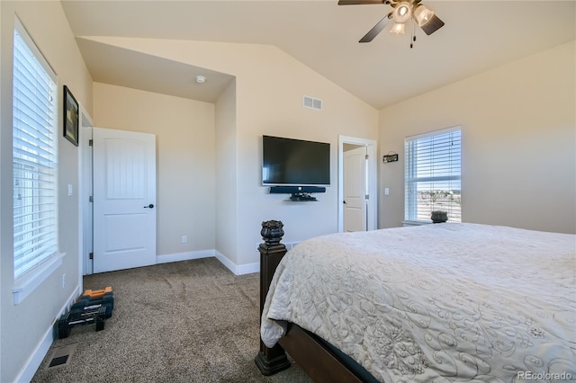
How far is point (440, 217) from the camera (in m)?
2.336
